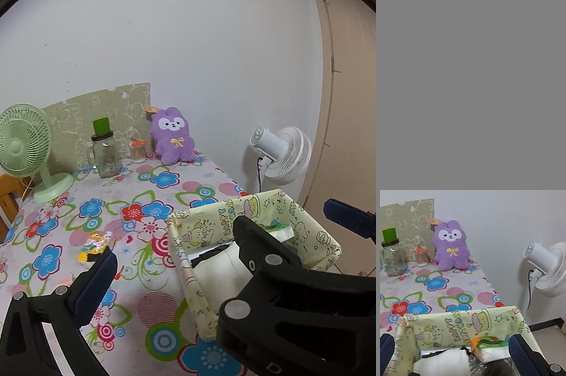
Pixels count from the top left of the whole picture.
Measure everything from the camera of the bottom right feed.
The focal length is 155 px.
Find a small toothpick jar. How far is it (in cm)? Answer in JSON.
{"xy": [421, 257], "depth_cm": 62.4}
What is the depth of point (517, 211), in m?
0.628
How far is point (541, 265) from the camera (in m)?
0.604
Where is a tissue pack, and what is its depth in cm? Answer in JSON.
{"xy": [492, 352], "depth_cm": 20.0}
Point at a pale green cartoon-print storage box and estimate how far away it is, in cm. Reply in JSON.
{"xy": [462, 329], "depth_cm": 25.7}
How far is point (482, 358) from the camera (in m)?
0.198
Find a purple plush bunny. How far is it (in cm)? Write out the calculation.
Location: (451, 247)
Opposite edges: (435, 248), (466, 243)
Size in the image = √((466 − 435)² + (248 − 243)²) = 31 px
True size ≈ 12.4 cm
Distance from the camera = focal length × true size / size in the image = 155 × 12.4 / 31 = 62.0 cm
